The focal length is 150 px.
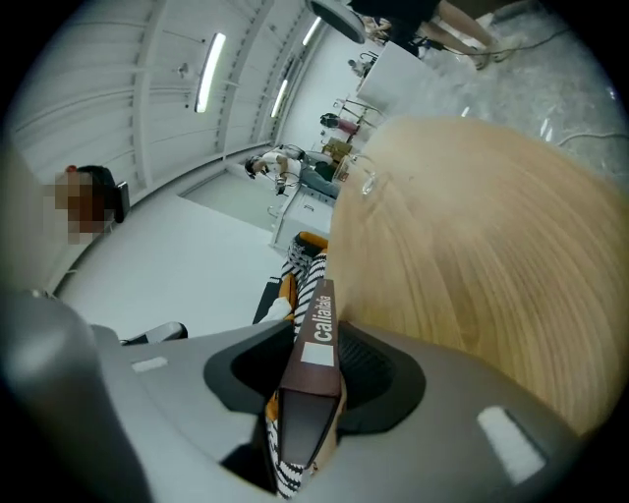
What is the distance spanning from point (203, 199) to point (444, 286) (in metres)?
2.634

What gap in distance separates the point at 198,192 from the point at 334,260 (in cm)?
262.8

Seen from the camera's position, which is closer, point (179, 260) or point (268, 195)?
point (179, 260)

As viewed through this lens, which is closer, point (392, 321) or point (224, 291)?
point (392, 321)

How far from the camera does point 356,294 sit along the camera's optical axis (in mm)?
249

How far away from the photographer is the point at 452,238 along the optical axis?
118 millimetres

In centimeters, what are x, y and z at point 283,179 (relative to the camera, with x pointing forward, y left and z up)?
(163.7, 38.3, 83.0)

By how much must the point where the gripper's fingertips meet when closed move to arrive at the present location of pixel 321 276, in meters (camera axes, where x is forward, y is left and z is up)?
(0.695, -0.039, -0.094)

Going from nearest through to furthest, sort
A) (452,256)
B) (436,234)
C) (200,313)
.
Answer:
(452,256)
(436,234)
(200,313)

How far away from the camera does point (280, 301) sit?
0.958 m

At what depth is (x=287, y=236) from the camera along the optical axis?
1520 millimetres

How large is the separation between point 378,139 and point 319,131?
15.094 feet

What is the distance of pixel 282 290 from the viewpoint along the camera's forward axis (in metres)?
1.103

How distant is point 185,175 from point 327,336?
305.6 centimetres

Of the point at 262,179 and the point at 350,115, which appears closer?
the point at 262,179

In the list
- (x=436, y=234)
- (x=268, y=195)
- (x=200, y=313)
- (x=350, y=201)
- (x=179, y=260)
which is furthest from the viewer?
(x=268, y=195)

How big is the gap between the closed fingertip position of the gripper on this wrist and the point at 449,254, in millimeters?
146

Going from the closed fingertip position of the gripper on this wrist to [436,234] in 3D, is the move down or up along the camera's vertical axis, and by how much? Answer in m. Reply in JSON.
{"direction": "up", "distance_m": 0.070}

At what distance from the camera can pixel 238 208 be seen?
2025 millimetres

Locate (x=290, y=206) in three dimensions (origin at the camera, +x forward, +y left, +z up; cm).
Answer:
(149.0, 26.4, 44.3)

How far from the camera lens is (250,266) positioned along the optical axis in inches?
53.78

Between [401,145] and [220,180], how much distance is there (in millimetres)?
3060

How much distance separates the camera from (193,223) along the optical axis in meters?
1.380

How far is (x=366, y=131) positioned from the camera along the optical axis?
254.4 cm

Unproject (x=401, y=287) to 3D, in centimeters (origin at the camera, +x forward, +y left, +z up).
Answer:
(16.3, -10.3, -4.6)

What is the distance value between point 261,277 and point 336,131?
15.123 feet

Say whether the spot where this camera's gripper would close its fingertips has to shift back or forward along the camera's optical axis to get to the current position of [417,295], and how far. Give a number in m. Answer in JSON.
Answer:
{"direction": "forward", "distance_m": 0.031}
